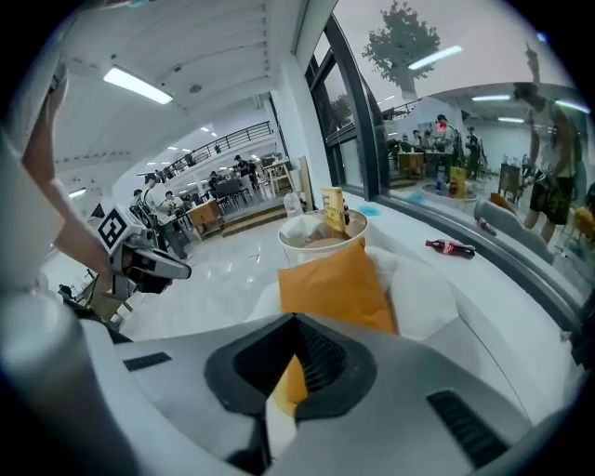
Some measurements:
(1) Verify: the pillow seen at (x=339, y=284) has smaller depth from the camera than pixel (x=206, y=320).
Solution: yes
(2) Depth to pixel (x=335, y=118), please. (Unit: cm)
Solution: 132.5 cm
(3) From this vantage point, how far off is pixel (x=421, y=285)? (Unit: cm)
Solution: 33.2 cm
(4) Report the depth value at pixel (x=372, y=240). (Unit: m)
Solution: 0.861 m
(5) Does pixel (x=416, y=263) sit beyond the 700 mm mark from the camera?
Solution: no
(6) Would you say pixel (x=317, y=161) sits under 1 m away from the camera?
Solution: no
